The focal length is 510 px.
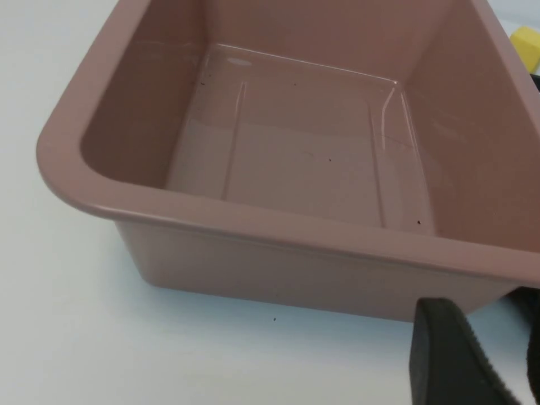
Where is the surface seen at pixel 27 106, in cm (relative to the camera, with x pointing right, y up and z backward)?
(-15.1, 6.0, -32.7)

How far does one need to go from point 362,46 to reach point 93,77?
262 mm

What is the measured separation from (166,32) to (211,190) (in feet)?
0.30

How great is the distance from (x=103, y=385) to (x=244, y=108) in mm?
216

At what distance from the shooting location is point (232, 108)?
36.4 cm

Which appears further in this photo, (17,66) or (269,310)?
(17,66)

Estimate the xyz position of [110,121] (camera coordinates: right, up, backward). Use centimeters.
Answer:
(-6.3, 3.2, -20.8)

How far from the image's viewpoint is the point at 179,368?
22.5 centimetres

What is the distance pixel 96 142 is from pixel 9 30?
24.6cm

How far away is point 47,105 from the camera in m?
0.33

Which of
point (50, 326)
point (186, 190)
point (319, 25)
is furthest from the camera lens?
point (319, 25)

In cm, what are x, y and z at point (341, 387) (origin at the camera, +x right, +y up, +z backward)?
(3.3, -8.5, -23.2)

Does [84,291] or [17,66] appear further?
[17,66]

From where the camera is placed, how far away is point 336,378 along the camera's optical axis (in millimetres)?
235

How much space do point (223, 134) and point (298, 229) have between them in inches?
7.26

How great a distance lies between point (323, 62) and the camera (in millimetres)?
421

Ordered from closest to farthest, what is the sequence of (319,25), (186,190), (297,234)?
(297,234)
(186,190)
(319,25)

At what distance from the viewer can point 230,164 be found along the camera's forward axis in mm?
324

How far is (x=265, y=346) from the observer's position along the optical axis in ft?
0.79

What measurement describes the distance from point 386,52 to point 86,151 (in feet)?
0.98

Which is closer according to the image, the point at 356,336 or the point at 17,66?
the point at 356,336

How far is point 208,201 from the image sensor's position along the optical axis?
171 mm

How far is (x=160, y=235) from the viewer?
0.645ft
